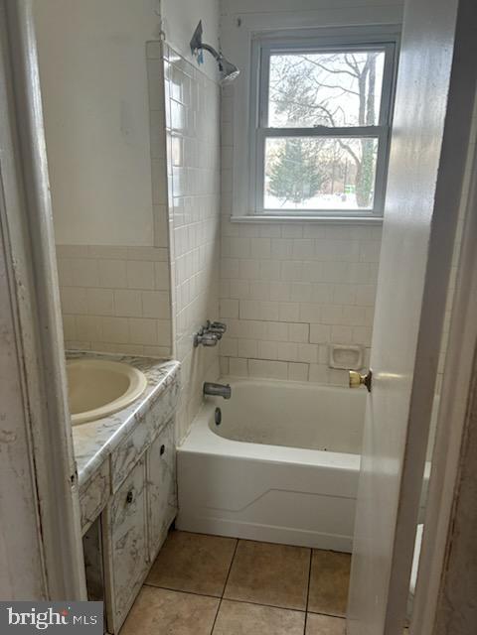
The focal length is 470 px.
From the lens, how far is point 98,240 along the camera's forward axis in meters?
1.79

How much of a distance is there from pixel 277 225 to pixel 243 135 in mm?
488

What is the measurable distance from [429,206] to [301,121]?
6.30 feet

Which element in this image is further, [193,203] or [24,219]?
[193,203]

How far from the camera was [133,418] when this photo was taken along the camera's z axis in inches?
56.6

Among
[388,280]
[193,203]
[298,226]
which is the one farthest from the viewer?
[298,226]

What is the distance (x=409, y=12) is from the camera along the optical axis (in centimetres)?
95

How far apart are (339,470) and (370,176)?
1454mm

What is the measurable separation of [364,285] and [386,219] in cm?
129

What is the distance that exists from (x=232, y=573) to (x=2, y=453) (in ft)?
4.62

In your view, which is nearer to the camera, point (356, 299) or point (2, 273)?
point (2, 273)

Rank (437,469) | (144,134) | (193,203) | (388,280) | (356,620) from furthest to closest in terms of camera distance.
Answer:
(193,203) > (144,134) > (356,620) > (388,280) > (437,469)

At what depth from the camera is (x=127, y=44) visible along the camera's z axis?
1583 mm

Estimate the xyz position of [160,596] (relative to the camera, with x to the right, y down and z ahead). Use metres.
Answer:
(-0.29, 1.02, 1.72)

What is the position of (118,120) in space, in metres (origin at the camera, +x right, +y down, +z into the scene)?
(-0.42, -0.70, 1.66)

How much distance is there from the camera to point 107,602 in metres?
1.46

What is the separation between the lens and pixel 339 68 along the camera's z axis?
2.31 m

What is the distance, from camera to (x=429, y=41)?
734 mm

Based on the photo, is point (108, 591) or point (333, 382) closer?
point (108, 591)

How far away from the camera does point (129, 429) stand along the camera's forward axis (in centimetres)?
141

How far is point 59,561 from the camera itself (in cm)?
79

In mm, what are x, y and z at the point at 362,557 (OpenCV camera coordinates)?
(325, 631, 1238)

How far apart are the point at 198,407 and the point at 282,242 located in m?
0.95
